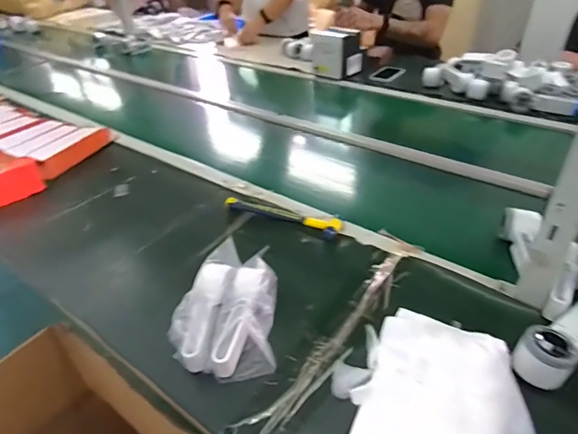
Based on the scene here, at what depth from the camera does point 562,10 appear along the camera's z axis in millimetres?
2035

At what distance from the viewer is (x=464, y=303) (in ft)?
1.956

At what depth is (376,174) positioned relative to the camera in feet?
7.447

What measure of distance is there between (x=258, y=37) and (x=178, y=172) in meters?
1.141

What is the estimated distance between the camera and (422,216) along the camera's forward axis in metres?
1.984

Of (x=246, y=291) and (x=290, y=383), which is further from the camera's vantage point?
(x=246, y=291)

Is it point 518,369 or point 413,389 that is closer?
point 413,389

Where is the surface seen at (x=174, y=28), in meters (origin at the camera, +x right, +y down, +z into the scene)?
(-0.556, -0.917, 1.994)

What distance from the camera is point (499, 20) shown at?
2292 millimetres

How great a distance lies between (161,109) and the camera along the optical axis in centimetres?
209.7

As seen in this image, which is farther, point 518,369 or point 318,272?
point 318,272

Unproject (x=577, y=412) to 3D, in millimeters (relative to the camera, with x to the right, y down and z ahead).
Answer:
(339, 230, 481)

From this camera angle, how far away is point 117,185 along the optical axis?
3.134 ft

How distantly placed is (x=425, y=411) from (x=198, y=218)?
0.560 metres

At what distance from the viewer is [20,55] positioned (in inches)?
81.97

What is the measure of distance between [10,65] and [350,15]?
1711mm

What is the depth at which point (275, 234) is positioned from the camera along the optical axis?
0.782 meters

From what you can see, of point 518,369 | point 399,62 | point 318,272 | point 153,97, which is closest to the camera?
point 518,369

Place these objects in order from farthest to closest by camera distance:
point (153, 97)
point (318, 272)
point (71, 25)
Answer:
point (71, 25)
point (153, 97)
point (318, 272)

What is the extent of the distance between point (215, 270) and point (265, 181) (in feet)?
5.477

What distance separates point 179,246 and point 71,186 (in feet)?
1.229

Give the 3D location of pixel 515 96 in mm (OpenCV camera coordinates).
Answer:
(646, -343, 1167)

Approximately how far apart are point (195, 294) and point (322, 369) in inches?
7.97
